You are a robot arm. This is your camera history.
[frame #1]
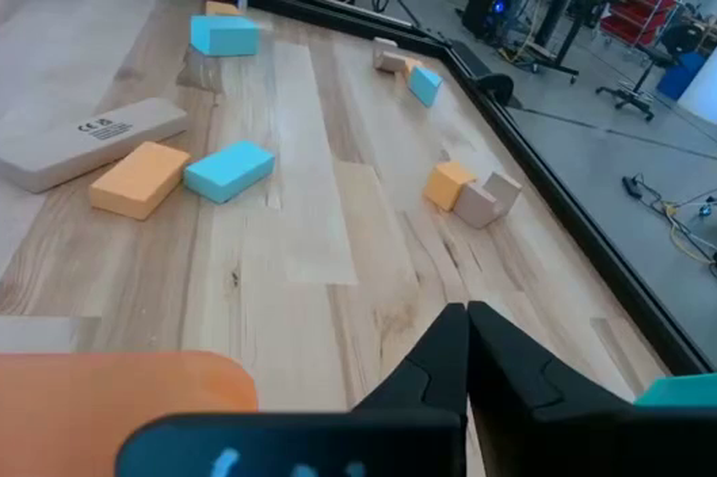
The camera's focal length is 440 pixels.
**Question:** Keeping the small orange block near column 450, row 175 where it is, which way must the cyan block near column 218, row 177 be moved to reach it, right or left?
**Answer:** right

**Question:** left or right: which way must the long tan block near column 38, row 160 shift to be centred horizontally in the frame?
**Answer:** right

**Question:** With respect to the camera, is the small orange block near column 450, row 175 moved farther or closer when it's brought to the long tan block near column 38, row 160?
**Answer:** closer

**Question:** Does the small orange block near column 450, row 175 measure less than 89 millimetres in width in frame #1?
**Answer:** yes

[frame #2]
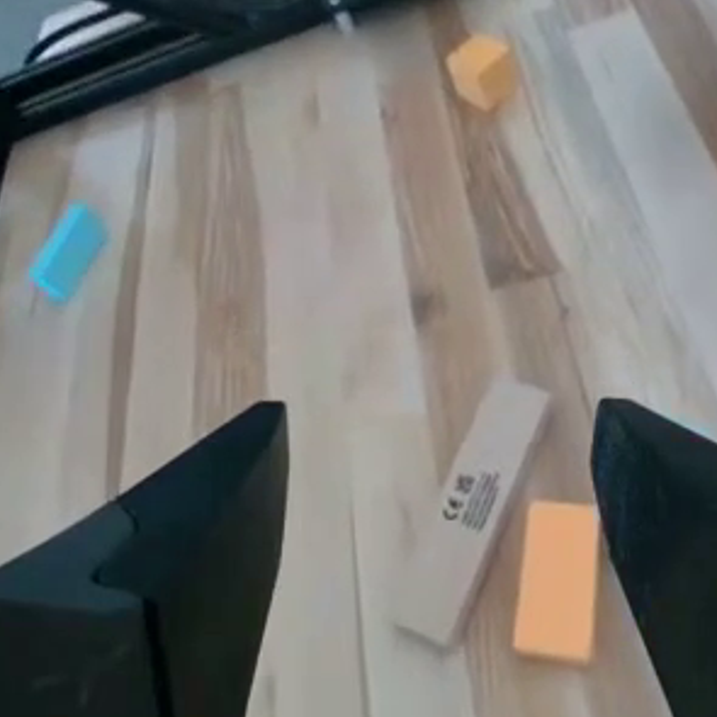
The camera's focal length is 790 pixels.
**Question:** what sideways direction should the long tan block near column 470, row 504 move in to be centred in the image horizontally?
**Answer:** left

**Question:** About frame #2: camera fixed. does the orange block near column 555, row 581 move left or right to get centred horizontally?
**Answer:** left

